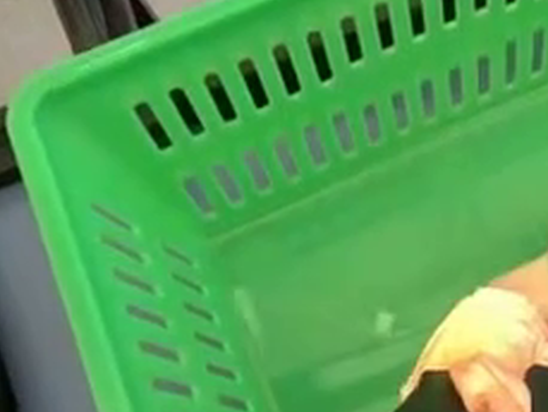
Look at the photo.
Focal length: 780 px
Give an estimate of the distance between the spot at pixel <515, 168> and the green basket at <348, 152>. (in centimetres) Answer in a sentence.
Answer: Taking depth into account, the spot at pixel <515, 168> and the green basket at <348, 152> are 4 centimetres apart.
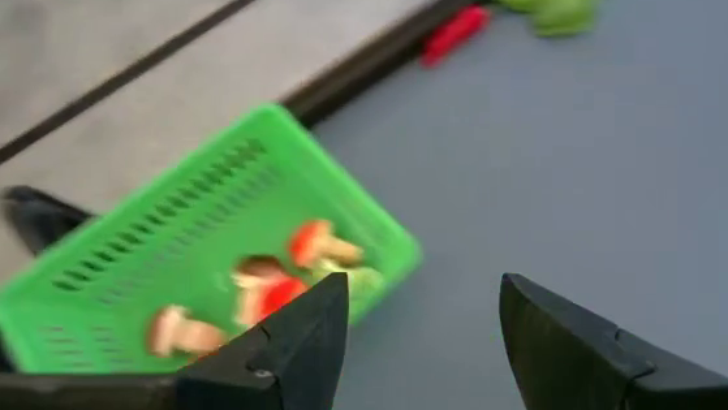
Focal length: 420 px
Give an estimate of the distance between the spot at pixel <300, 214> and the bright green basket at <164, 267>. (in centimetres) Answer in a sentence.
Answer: Taking depth into account, the spot at pixel <300, 214> and the bright green basket at <164, 267> are 8 centimetres apart.
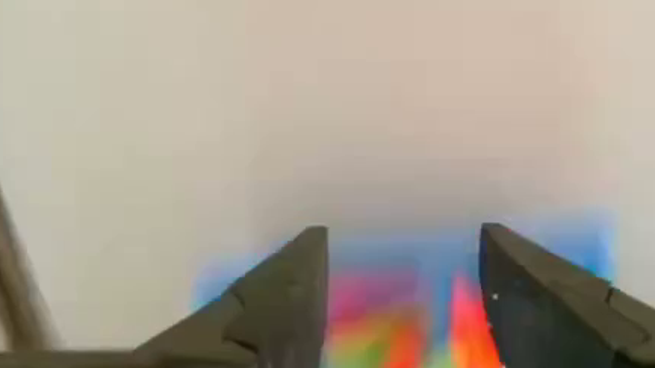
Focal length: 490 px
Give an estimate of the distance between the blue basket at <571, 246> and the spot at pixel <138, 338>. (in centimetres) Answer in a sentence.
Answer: Taking depth into account, the blue basket at <571, 246> and the spot at pixel <138, 338> are 20 centimetres apart.
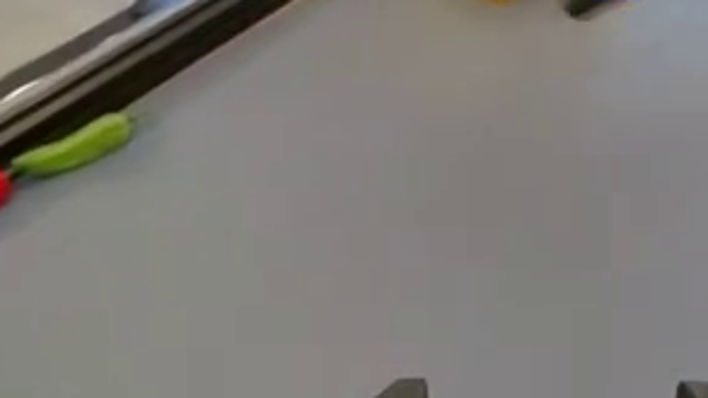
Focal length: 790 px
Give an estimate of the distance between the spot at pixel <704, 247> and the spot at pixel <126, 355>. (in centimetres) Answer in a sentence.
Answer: Taking depth into account, the spot at pixel <704, 247> and the spot at pixel <126, 355> are 25 centimetres apart.
